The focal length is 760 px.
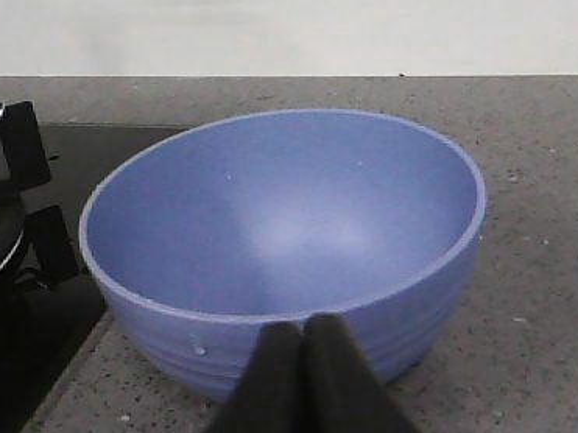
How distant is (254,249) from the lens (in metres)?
0.34

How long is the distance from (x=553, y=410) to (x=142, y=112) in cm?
35.9

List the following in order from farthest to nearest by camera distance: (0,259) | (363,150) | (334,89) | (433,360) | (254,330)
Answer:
(334,89)
(0,259)
(363,150)
(433,360)
(254,330)

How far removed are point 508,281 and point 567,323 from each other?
3.4 cm

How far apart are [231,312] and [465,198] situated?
0.11 m

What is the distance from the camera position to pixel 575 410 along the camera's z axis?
27.4cm

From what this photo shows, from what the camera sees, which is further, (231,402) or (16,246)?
(16,246)

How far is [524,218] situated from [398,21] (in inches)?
8.89

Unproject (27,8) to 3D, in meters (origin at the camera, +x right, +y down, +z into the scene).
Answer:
(-0.210, -0.167, 0.611)

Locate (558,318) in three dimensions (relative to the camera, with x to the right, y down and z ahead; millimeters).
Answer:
(111, 42, 315)

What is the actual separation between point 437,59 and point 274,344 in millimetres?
489

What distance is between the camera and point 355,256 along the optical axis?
1.093 feet

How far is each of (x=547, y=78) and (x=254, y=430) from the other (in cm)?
48.9

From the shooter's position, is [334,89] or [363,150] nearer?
[363,150]

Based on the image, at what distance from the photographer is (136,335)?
25.2 cm

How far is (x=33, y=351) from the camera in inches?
12.96

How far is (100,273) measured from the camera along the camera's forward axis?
24.6 centimetres

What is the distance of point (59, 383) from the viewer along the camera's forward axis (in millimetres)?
313

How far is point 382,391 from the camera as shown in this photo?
9.1 cm

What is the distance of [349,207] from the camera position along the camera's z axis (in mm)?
334

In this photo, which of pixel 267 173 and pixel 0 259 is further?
pixel 0 259

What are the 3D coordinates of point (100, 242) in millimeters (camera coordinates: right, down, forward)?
(-70, 9, 289)

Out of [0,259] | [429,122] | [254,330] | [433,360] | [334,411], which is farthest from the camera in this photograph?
[429,122]
